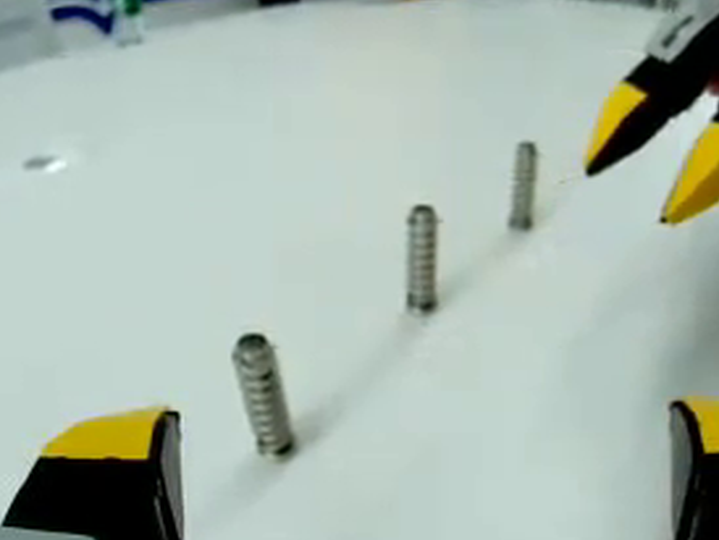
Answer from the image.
Prompt: Work out how far the spot at pixel (114, 360) is from the camera's viewpoint. Use a full sentence.
Response: The spot at pixel (114, 360) lies at roughly 26.1 cm from the camera.

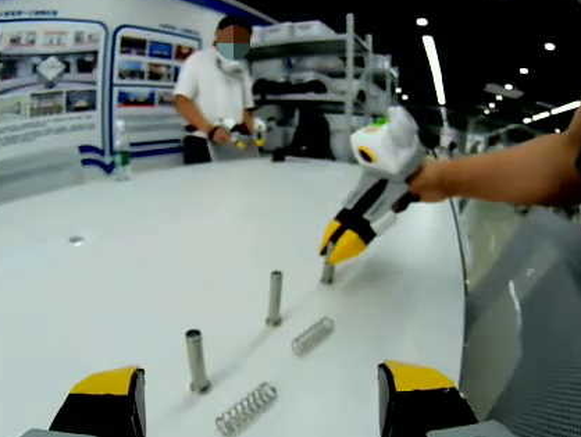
Prompt: Work out how far the spot at pixel (202, 380) is from the camera's viewpoint. Use a full sentence.
Response: The spot at pixel (202, 380) lies at roughly 18.9 cm from the camera.

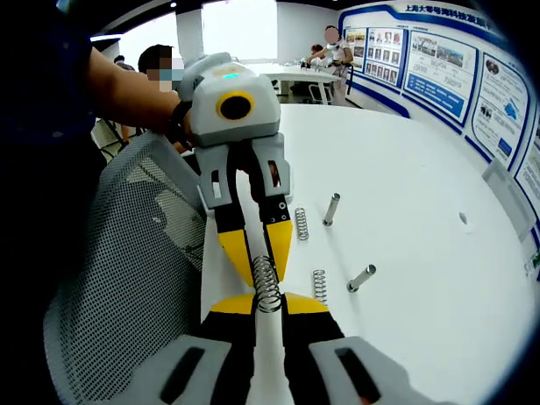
Prompt: Work out how far the spot at pixel (209, 299) is from the camera's viewpoint. Use a full sentence.
Response: The spot at pixel (209, 299) lies at roughly 20.0 cm from the camera.

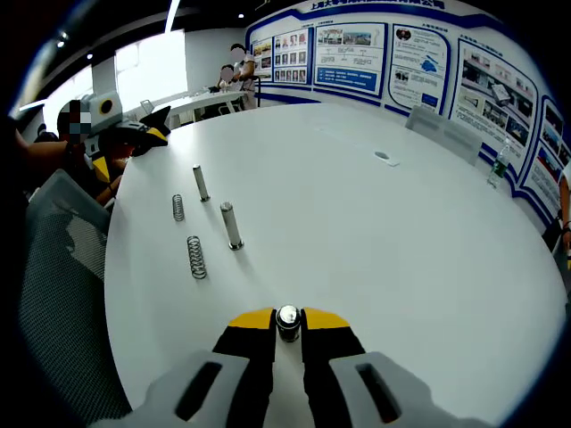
Prompt: Work out how far the spot at pixel (418, 247) is from the camera's viewpoint. Use a full sentence.
Response: The spot at pixel (418, 247) lies at roughly 20.4 cm from the camera.

